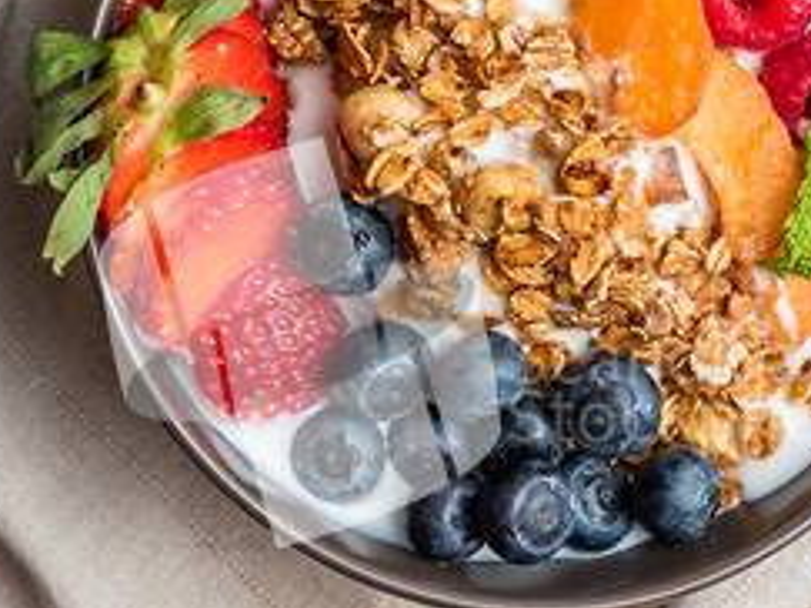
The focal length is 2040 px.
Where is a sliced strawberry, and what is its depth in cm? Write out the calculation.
Location: (201, 232)
Endpoints: (131, 315), (278, 141)
Size in the image = √((278 - 131)² + (315 - 141)²) = 228 px
Actual size ≈ 3.7 cm
Depth = focal length · actual size / size in the image = 2040 · 3.7 / 228 = 33.1 cm
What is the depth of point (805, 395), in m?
0.349
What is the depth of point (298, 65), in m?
0.337
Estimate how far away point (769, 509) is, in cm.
35.4
